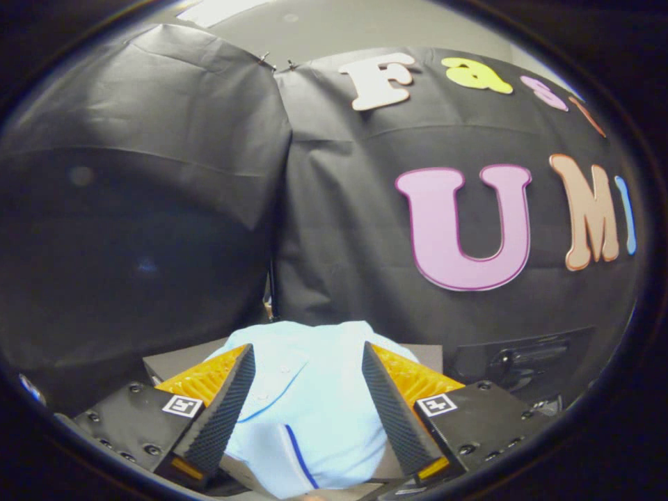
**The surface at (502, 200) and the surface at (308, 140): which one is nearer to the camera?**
The surface at (502, 200).

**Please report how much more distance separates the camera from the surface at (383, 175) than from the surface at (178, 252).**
About 18.2 centimetres.

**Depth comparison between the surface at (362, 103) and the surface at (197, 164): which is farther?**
The surface at (362, 103).

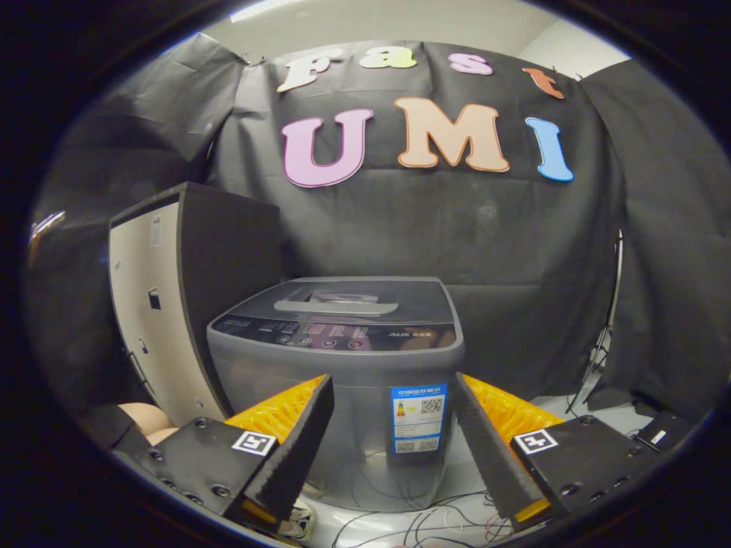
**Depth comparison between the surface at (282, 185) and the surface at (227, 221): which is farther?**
The surface at (282, 185).

